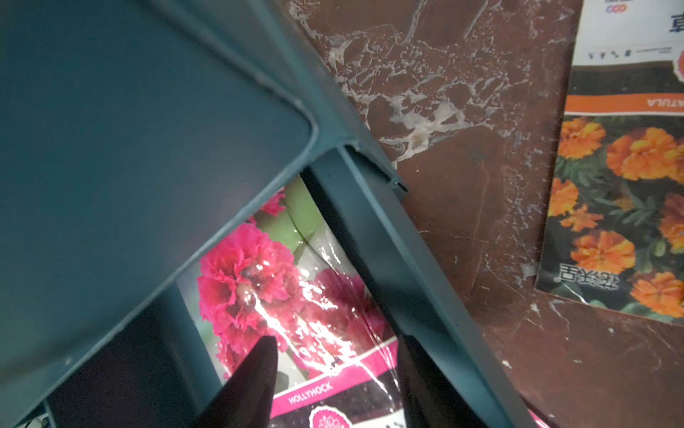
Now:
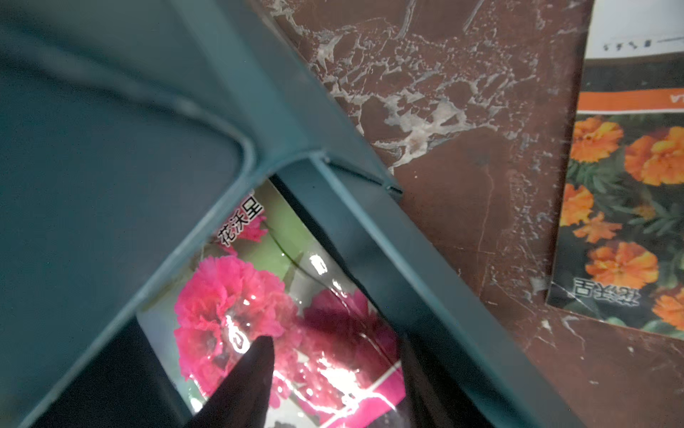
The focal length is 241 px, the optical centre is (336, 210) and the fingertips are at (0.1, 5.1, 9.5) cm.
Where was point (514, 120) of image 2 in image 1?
[508, 120]
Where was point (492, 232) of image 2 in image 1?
[486, 222]
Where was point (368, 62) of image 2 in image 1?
[376, 64]
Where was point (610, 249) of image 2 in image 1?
[592, 237]
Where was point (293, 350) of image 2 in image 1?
[294, 314]
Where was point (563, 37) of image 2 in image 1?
[553, 45]
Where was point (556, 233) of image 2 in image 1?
[544, 223]
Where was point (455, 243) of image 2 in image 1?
[452, 232]
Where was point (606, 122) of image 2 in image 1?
[590, 123]
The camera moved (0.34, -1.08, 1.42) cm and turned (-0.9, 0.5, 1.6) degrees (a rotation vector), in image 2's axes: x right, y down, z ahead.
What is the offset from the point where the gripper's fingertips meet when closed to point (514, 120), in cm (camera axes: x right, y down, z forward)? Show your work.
In image 1: (508, 120)
Lens distortion: small
Without the rotation = (508, 120) rotated by (0.9, -0.5, -1.6) degrees = (503, 111)
Parallax in x = 503 - 514 = -11 px
Pixels from centre = 503 - 336 = 167 px
Depth = (focal length * move right - pixels from centre * move ahead) / parallax = (241 * 0.34 - 167 * 1.42) / (-11) = (81.94 - 237.14) / (-11) = -155.2 / (-11) = 14.1 cm
Right of the camera: about 10.5 cm
Down from the camera: about -4.9 cm
Offset = (right, down, depth) - fingertips = (10.5, -4.9, 14.1) - (0.1, 5.1, 9.5) = (10.4, -10.0, 4.6) cm
If I closed now, would that point be between the fingertips? no
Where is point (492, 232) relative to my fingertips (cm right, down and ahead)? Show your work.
In image 1: (486, 222)
Lens distortion: small
Without the rotation = (486, 222) rotated by (0.9, -0.5, -1.6) degrees = (483, 214)
Parallax in y = 214 - 232 = -18 px
Pixels from centre = 214 - 210 = 4 px
Depth = (focal length * move down - pixels from centre * move ahead) / parallax = (241 * (-1.08) - 4 * 1.42) / (-18) = (-260.28 - 5.68) / (-18) = -265.96 / (-18) = 14.8 cm
Right of the camera = (x - centre x) * depth / focal length = (492 - 336) * 14.8 / 241 = 9.6 cm
Down from the camera = (y - centre y) * depth / focal length = (232 - 210) * 14.8 / 241 = 1.4 cm
Offset = (right, down, depth) - fingertips = (9.6, 1.4, 14.8) - (0.1, 5.1, 9.5) = (9.5, -3.7, 5.3) cm
If I closed now, would that point be between the fingertips? no
